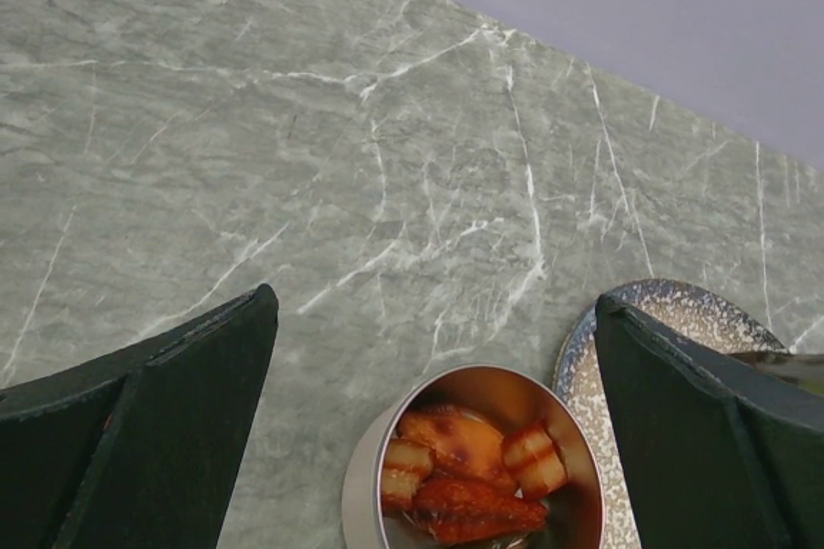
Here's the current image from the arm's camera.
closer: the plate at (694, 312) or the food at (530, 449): The food.
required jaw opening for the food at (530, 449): 2.7 cm.
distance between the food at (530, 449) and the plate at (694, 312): 22.1 cm.
